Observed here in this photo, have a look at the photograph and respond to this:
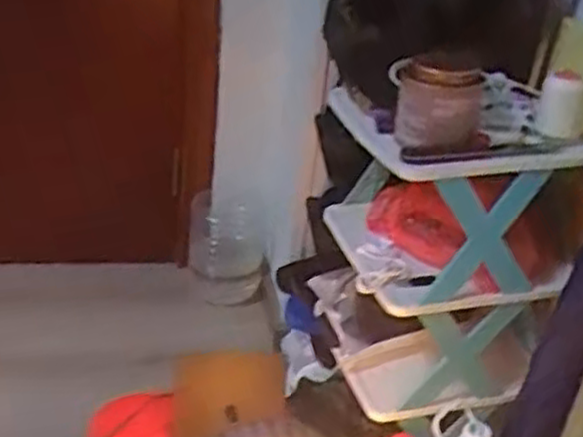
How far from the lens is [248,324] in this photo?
1455mm

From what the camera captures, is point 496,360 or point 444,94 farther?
point 496,360

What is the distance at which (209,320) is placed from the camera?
151.2 centimetres

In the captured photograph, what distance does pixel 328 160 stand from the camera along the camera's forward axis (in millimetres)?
1152

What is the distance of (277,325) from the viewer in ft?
4.72

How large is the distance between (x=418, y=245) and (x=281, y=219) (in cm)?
50.3

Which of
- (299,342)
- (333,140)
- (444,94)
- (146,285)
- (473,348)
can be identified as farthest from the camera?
(146,285)

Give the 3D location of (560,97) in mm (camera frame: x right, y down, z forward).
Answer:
(304, -137, 868)

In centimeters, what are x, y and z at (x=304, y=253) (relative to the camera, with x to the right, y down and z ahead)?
(2.5, 6.5, 142.0)

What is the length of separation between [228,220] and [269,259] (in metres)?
0.12

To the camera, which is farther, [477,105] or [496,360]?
[496,360]

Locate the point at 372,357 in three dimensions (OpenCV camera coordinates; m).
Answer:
(0.107, 0.183, 1.016)

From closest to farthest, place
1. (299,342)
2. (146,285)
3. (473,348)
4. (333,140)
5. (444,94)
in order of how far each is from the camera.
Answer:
(444,94) → (473,348) → (333,140) → (299,342) → (146,285)

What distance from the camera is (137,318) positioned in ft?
4.96

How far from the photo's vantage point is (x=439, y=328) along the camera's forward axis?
3.311 ft

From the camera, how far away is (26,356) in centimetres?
143.3

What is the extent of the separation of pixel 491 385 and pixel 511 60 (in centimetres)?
43.0

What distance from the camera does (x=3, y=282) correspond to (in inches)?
58.58

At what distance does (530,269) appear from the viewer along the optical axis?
2.891 feet

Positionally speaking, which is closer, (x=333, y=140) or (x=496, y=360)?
(x=496, y=360)

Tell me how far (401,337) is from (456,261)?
0.20 metres

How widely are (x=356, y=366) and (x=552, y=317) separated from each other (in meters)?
0.25

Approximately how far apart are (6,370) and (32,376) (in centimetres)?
4.6
